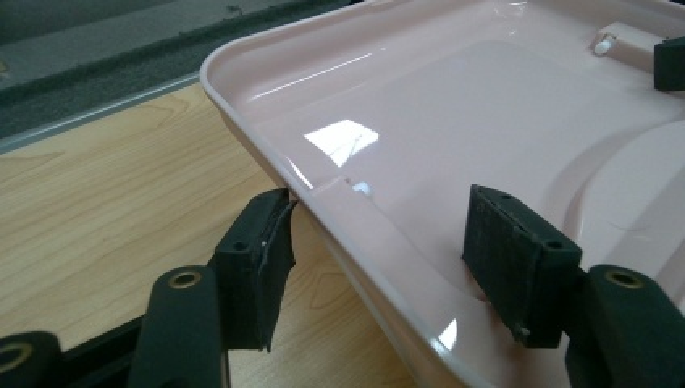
I'd like to know the distance between the surface at (23, 73) and the surface at (559, 325). Give it in centimeters. Format: JSON Answer: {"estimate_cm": 141.2}
distance from camera to the surface at (556, 306) in centimeters? Format: JSON Answer: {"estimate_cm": 7.2}
Find the distance between the surface at (138, 136) and the camera. Give it in centimeters. Format: JSON Answer: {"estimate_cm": 23.1}
Give the depth of the surface at (559, 325) relative to the camera. Give it in centimeters. Format: JSON Answer: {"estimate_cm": 7.3}
distance camera the surface at (23, 73)
Give it in centimeters. Format: JSON Answer: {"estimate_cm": 101.8}
Can you tell how far the surface at (162, 31) is from the camera in centimeters? Format: JSON Answer: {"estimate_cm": 118.3}
